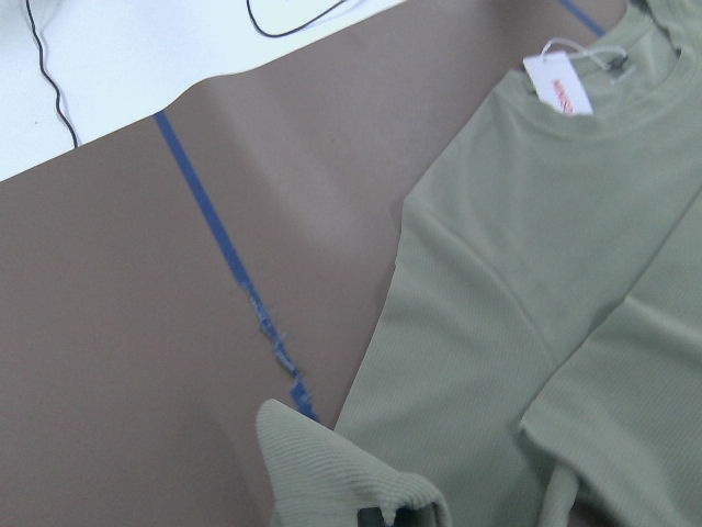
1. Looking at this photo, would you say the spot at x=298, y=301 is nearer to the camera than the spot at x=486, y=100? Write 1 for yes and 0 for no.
1
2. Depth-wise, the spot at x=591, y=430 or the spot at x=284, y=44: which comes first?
The spot at x=591, y=430.
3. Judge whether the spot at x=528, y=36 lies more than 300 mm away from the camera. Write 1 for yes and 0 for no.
1
